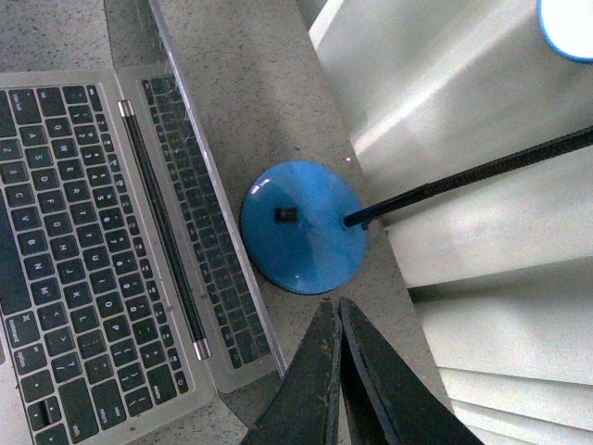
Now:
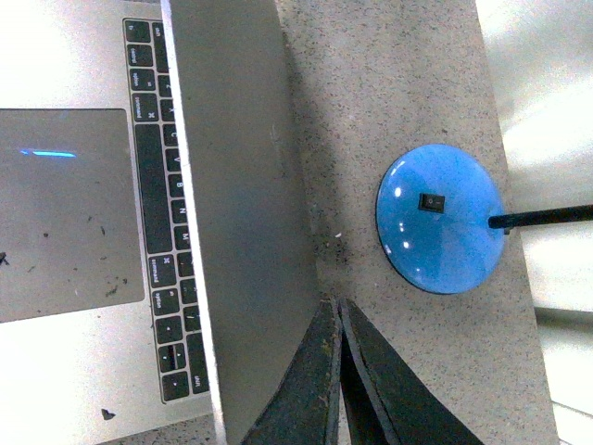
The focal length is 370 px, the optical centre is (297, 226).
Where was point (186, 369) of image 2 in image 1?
[62, 421]
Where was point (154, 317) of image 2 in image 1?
[18, 377]
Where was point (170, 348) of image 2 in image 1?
[42, 403]
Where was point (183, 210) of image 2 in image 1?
[39, 266]
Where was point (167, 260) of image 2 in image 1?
[26, 318]
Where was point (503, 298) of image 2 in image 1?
[377, 285]
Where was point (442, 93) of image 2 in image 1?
[289, 115]
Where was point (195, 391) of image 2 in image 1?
[75, 441]
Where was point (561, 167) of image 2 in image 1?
[398, 163]
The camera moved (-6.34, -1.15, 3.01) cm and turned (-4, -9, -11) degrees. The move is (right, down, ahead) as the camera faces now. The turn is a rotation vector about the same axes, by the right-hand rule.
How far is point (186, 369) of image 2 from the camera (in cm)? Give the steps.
Same point in image 1: (62, 421)
Lens distortion: small
With the camera's turn undone = (62, 421) rotated by (4, 9, 11) degrees = (116, 337)
Shift in x = 116 - 186 = -70 px
Pixels from centre = 116 - 297 = -181 px
Depth = (focal length * move right - pixels from centre * move ahead) / shift = (370 * (-6.34) - (-181) * 3.01) / (-70) = (-2345.8 - (-544.81)) / (-70) = -1800.99 / (-70) = 25.7 cm
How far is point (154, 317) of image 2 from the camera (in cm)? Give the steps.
Same point in image 1: (18, 377)
Lens distortion: small
With the camera's turn undone = (18, 377) rotated by (4, 9, 11) degrees = (86, 291)
Shift in x = 86 - 154 = -68 px
Pixels from centre = 86 - 297 = -211 px
Depth = (focal length * move right - pixels from centre * move ahead) / shift = (370 * (-6.34) - (-211) * 3.01) / (-68) = (-2345.8 - (-635.11)) / (-68) = -1710.69 / (-68) = 25.2 cm
